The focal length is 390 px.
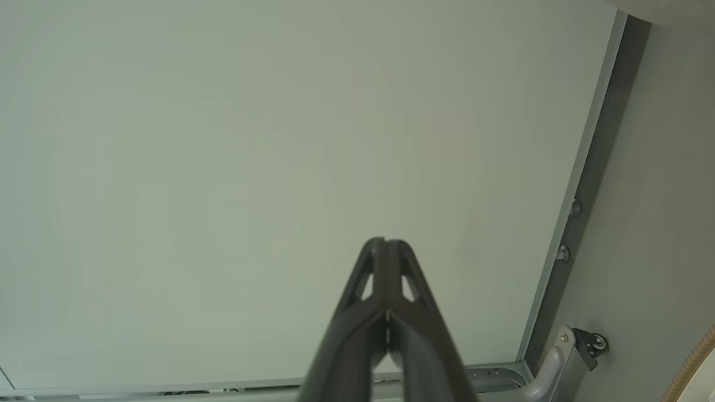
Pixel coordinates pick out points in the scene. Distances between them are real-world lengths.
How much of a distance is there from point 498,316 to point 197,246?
0.641 m

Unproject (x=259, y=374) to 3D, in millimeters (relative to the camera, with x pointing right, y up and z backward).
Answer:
(-224, -396, -878)

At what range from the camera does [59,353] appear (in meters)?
0.801

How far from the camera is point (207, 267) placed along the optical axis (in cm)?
73.3

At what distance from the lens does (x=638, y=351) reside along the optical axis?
0.623 meters

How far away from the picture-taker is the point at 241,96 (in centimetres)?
60.5

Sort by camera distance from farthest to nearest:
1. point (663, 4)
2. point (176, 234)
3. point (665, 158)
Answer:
1. point (176, 234)
2. point (665, 158)
3. point (663, 4)

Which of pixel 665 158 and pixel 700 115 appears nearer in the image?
pixel 700 115

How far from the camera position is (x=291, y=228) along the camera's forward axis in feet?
2.344

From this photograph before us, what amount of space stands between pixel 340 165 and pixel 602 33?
0.456 meters

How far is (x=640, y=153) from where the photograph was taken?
627 millimetres

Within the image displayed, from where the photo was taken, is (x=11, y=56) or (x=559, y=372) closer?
(x=11, y=56)

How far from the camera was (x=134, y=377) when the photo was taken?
857 millimetres

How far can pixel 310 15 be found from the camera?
566 millimetres

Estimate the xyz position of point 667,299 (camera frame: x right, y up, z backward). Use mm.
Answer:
(477, -152, -566)

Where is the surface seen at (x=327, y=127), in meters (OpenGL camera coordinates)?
(-0.048, 0.117, -0.638)

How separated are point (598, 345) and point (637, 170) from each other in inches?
12.84

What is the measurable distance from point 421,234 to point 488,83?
0.290 meters

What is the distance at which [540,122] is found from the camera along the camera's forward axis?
646 mm

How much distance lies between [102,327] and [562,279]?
980 mm

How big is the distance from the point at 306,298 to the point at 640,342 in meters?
0.606

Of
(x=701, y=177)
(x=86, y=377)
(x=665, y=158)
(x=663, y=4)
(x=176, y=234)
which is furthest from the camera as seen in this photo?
(x=86, y=377)

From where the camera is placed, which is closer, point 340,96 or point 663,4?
point 663,4
